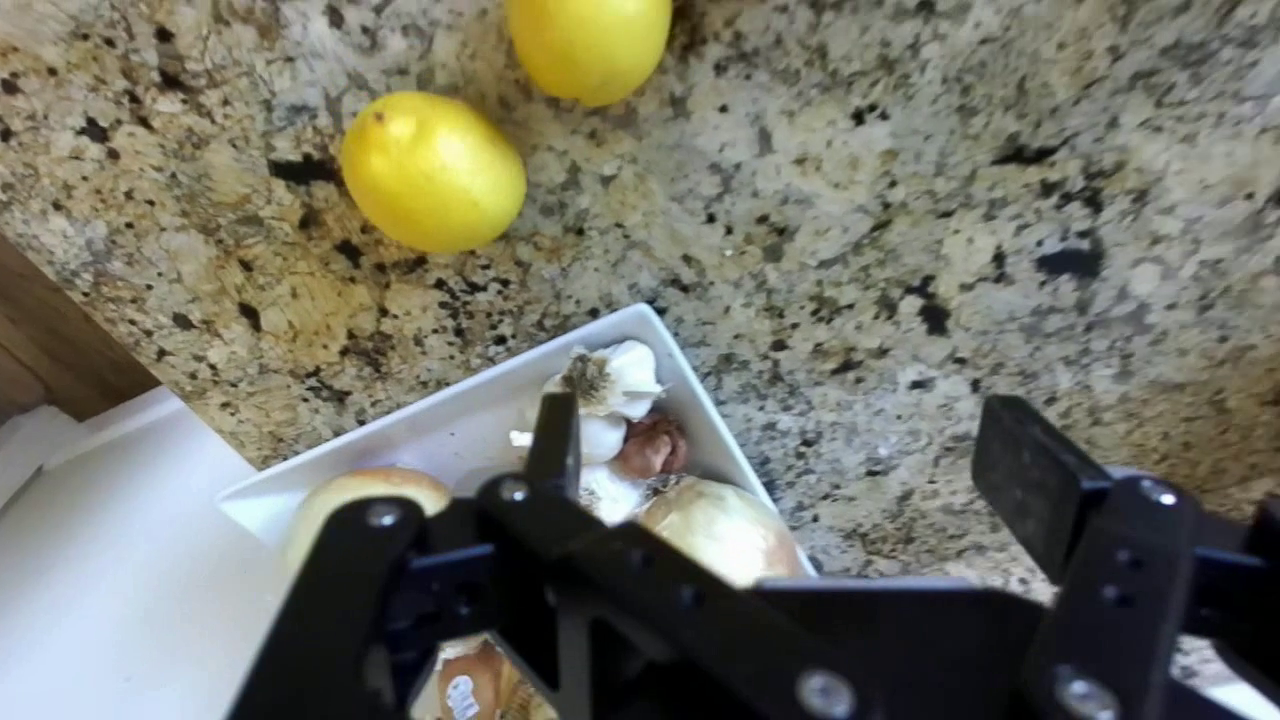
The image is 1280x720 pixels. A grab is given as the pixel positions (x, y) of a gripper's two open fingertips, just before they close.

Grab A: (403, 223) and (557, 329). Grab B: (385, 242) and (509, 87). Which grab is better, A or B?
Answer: B

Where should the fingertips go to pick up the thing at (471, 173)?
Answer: [[335, 101], [537, 229]]

